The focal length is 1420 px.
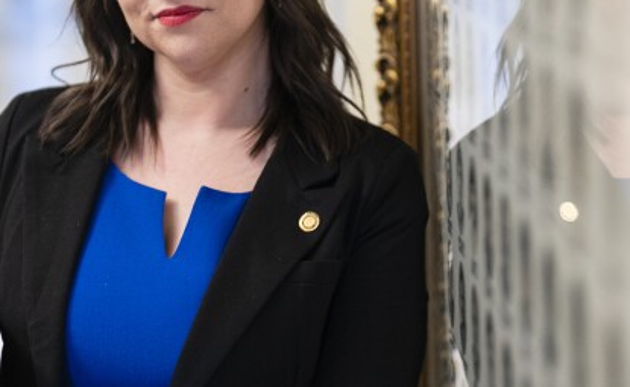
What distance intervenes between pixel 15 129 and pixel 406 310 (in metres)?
0.54

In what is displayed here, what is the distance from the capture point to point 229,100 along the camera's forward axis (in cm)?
168

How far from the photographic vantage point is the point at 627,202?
3.21 ft

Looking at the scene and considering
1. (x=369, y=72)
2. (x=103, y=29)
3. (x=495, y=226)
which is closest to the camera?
(x=495, y=226)

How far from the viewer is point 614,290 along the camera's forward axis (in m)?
1.00

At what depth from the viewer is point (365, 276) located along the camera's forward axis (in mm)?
1556

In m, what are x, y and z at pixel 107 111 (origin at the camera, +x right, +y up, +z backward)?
(-0.25, 0.10, -1.71)

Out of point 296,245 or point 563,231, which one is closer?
point 563,231

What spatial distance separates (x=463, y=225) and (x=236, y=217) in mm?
261

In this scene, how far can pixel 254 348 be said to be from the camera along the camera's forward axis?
1536mm

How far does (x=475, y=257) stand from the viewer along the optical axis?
1.55m

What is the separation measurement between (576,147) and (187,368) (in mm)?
577

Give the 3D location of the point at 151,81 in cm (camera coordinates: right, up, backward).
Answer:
(-20, 14, -176)

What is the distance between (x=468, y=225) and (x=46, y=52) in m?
11.6

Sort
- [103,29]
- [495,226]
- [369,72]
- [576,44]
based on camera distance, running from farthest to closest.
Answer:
[369,72], [103,29], [495,226], [576,44]

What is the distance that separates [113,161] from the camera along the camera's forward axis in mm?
1685

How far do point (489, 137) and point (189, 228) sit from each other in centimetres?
37

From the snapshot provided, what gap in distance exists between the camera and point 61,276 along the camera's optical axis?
158 cm

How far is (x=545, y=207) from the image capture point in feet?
3.93

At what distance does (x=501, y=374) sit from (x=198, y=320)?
1.09 ft

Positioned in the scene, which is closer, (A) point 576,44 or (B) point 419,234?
(A) point 576,44

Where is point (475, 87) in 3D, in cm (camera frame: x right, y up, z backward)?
(17, 11, -153)

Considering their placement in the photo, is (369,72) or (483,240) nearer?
(483,240)
